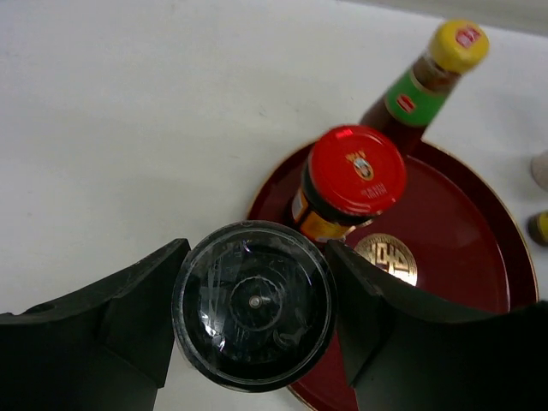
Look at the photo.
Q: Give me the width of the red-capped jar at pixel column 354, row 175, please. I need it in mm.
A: approximately 62 mm
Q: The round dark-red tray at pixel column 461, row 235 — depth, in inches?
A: approximately 14.4 in
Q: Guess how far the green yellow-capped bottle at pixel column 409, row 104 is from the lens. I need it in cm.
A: approximately 23.3 cm
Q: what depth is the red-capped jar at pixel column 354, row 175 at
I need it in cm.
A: approximately 21.8 cm
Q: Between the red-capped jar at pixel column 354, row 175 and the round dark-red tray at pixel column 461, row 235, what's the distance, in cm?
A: approximately 22.0 cm
